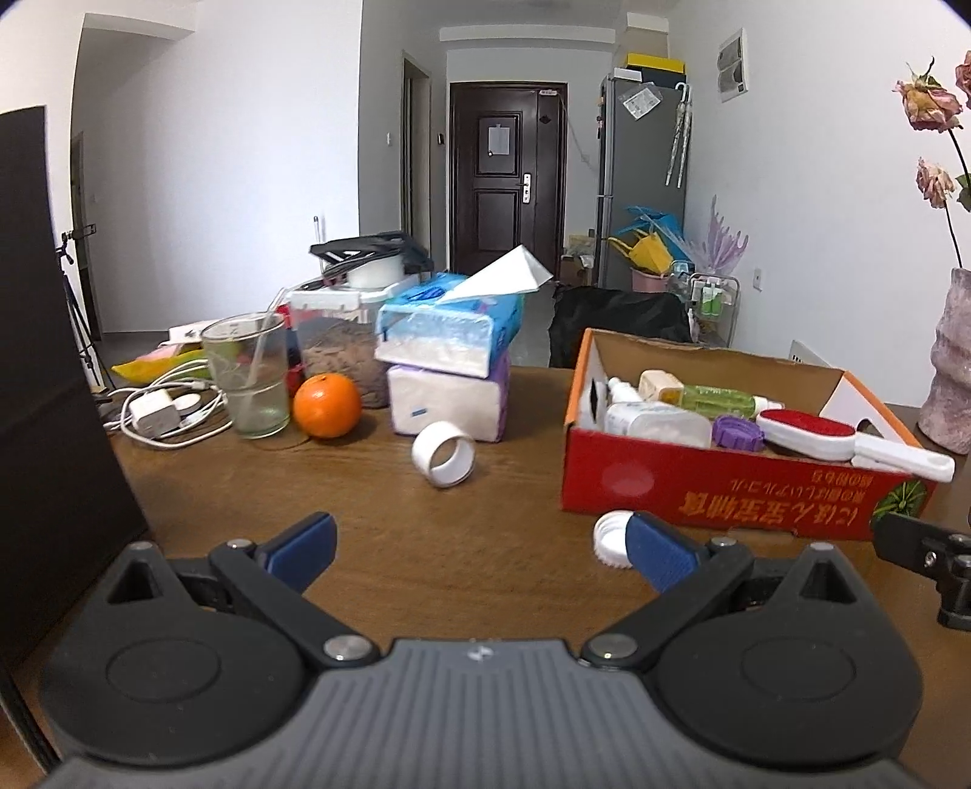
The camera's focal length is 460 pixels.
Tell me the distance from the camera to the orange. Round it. 0.39 m
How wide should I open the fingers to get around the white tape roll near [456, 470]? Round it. 0.05 m
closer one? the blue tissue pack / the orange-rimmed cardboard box the orange-rimmed cardboard box
